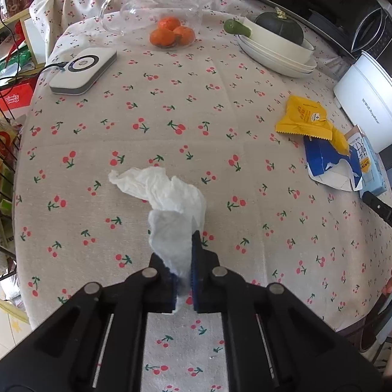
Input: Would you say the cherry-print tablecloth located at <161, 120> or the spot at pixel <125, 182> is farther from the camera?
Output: cherry-print tablecloth located at <161, 120>
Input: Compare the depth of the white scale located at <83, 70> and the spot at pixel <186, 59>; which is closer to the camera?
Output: white scale located at <83, 70>
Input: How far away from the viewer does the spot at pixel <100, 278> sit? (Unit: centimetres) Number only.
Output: 11.4
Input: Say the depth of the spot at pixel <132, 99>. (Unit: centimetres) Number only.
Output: 17.1
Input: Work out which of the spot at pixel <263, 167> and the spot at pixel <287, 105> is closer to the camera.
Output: spot at pixel <263, 167>
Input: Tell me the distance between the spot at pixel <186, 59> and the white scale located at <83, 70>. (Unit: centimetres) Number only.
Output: 14.7
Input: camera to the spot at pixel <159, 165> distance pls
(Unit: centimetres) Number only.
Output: 15.5
